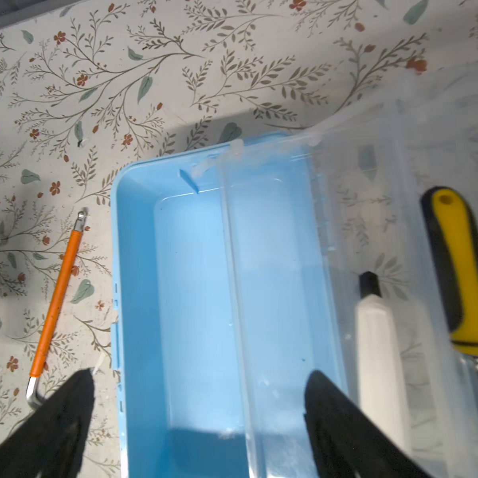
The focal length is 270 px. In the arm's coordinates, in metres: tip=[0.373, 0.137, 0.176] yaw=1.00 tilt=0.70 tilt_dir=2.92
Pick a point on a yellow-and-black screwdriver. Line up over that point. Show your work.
Yellow-and-black screwdriver: at (450, 223)
Where the gripper would land: (244, 323)
Offset right in the image ≈ 0.102 m
Offset up in the image ≈ 0.056 m
Image right, in the arm's axes = (cos(yaw), sin(yaw)) = (cos(1.00), sin(1.00)) = (0.540, 0.841)
Image up, in the arm's axes = (-sin(yaw), cos(yaw)) = (-0.841, 0.540)
Move = offset right × image right + offset up × image up = 0.102 × (0.540, 0.841) + 0.056 × (-0.841, 0.540) = (0.008, 0.116) m
Target = tip + move = (0.373, 0.137) + (0.008, 0.116) = (0.381, 0.253) m
Distance to move = √(0.008² + 0.116²) = 0.116 m
Lined up before moving (within 0.02 m)? 0.116 ≥ 0.02, so no
